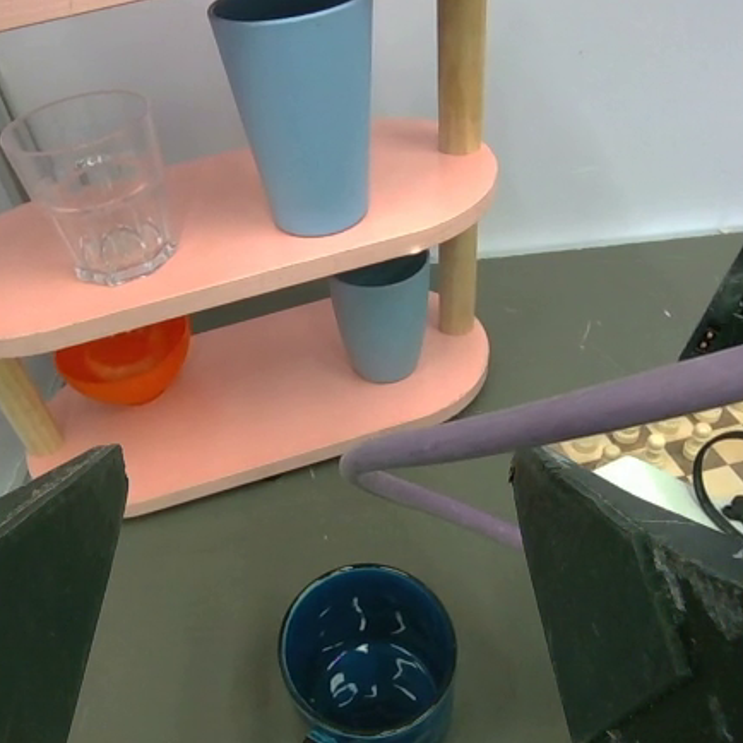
fingertips to the dark blue mug, forward component along the tool axis only in millimetres? Reply in plain English. Answer: Looks like 52 mm.
Is the dark blue mug left or right of the robot hand? Reply in plain English. Answer: Going by the photo, right.
